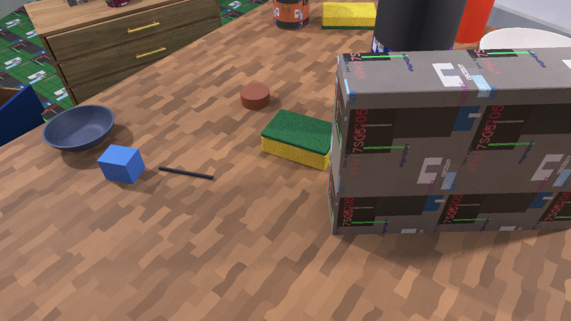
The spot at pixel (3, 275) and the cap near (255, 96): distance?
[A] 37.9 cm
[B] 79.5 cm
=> A
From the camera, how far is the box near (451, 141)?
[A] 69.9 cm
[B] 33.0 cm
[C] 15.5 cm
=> B
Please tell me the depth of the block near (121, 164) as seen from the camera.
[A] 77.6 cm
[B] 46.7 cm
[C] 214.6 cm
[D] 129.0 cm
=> B
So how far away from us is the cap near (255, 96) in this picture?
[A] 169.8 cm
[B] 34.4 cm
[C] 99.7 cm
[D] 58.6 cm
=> D
